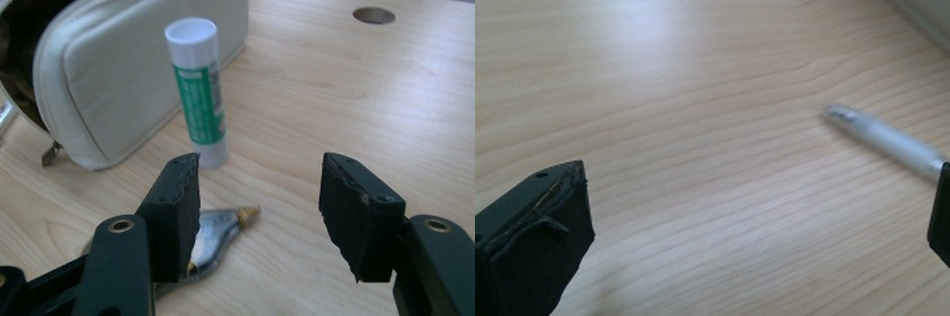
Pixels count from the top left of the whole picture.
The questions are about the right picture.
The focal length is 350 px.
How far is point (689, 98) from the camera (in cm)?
16.3
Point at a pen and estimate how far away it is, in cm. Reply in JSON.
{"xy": [885, 136], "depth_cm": 15.7}
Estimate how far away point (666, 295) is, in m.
0.12
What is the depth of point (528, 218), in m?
0.06
